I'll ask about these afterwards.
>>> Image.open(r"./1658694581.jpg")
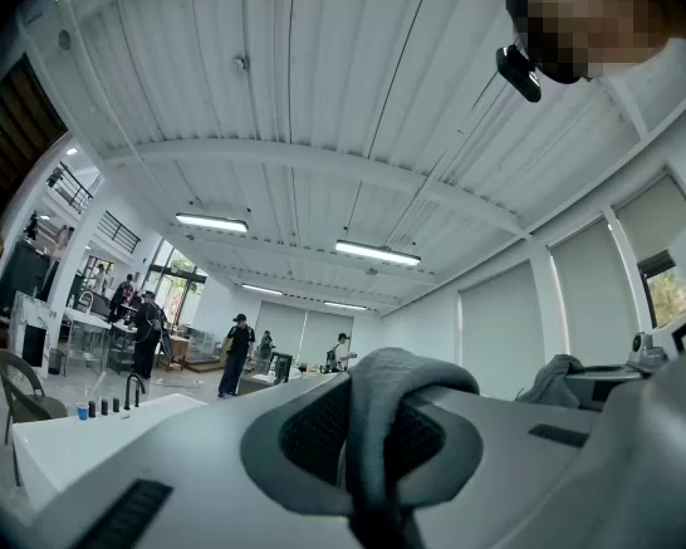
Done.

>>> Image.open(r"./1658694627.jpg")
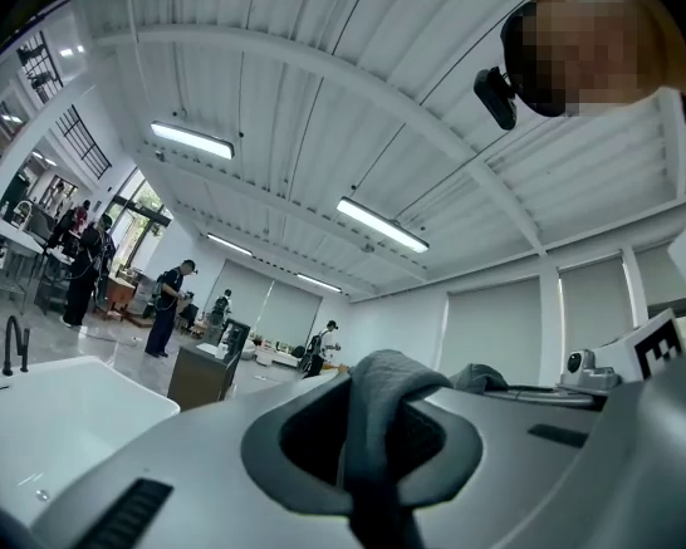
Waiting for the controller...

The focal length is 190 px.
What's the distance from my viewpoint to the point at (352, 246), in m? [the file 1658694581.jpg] Approximately 2.40 m.
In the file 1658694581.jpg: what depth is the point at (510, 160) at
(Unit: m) Approximately 1.19 m.
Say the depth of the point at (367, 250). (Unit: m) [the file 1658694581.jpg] Approximately 2.43 m.
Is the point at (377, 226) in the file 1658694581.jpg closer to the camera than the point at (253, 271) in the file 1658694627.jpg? Yes.
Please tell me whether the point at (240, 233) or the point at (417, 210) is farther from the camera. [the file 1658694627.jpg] The point at (240, 233).
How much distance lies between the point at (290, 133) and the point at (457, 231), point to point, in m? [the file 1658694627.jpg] Approximately 2.22 m.
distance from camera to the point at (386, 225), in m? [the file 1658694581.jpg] Approximately 2.44 m.
